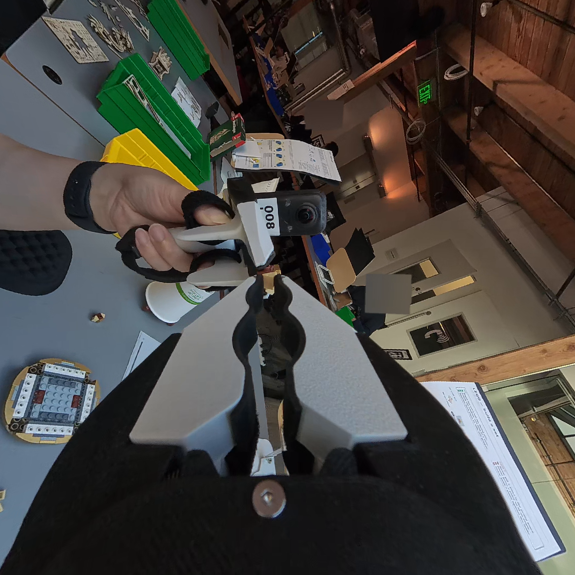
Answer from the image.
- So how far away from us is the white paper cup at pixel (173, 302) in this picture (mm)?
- 516 mm
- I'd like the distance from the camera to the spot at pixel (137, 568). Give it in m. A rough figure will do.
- 0.04 m
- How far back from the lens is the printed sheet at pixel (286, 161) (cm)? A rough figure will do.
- 118 cm
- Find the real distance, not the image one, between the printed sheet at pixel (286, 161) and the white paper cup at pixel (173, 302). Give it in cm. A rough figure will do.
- 88 cm
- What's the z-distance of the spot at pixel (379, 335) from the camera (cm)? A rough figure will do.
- 484 cm
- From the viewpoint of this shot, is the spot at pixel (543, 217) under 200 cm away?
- nope
